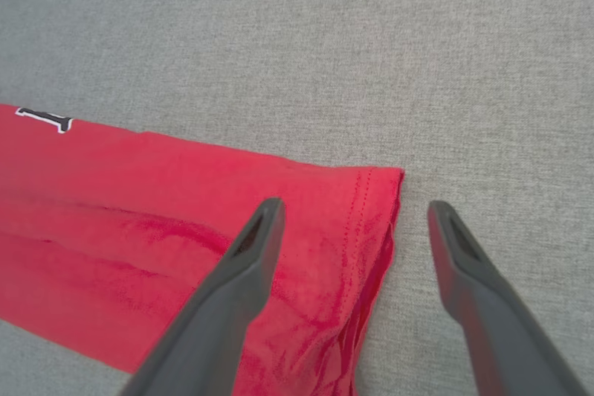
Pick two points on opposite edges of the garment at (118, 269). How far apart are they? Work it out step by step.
Real size ≈ 12.6 cm
Endpoints: (102, 361), (143, 133)
Apparent size = √((143 − 102)² + (361 − 133)²) = 232 px
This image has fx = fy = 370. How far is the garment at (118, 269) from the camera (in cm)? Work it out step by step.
Distance from the camera = focal length × real size ÷ apparent size = 370 × 12.6 ÷ 232 = 20.1 cm
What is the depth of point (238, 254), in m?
0.09
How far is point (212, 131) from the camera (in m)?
0.20
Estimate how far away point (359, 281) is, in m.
0.15
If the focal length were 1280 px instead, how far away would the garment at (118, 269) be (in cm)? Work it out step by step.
Distance from the camera = focal length × real size ÷ apparent size = 1280 × 12.6 ÷ 232 = 69.5 cm
